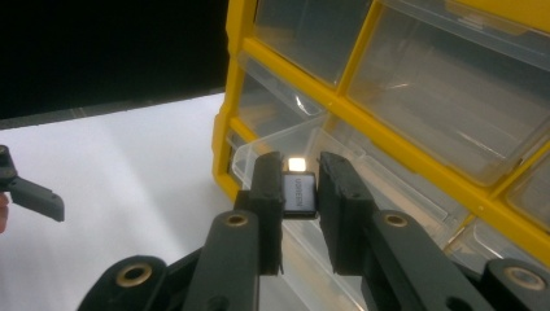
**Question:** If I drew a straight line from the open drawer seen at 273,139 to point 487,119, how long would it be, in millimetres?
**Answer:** 128 mm

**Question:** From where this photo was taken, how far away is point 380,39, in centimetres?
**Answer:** 19.1 cm

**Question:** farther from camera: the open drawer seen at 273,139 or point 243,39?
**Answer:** Point 243,39

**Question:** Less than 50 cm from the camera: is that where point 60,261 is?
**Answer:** Yep

